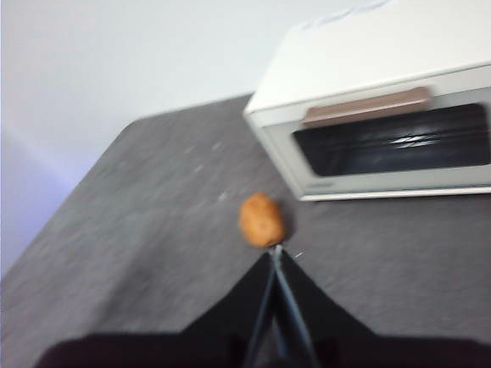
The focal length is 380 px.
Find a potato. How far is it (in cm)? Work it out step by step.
Position in the image: (260, 221)
Opposite edges: (239, 227), (280, 213)
Apparent size = sqrt((280 - 239)^2 + (227 - 213)^2) = 43 px
Actual size ≈ 6.4 cm
Depth = focal length * actual size / apparent size = 380 * 6.4 / 43 = 56.6 cm
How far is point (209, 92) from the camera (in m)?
0.997
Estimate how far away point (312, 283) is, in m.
0.102
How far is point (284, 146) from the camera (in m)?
0.496
